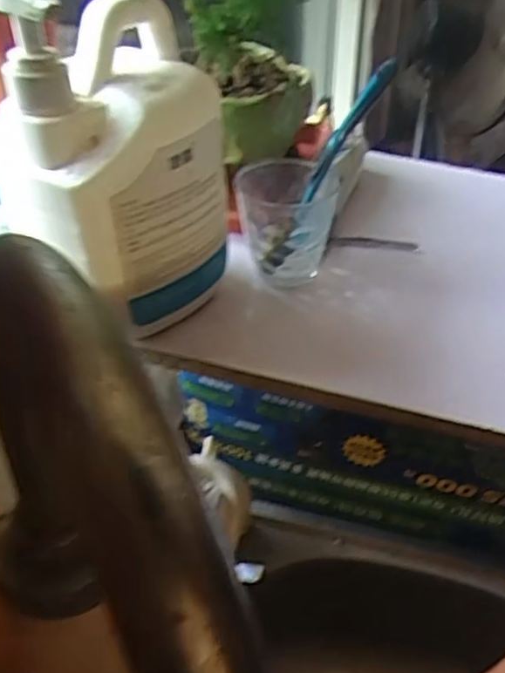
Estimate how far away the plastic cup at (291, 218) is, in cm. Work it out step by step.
Edges: (286, 158), (286, 287)
True size ≈ 10.9 cm
Size in pixels = 287 - 158 = 129 px
Focal length ≈ 650 px
Distance = focal length · true size / size in pixels = 650 · 10.9 / 129 = 54.9 cm
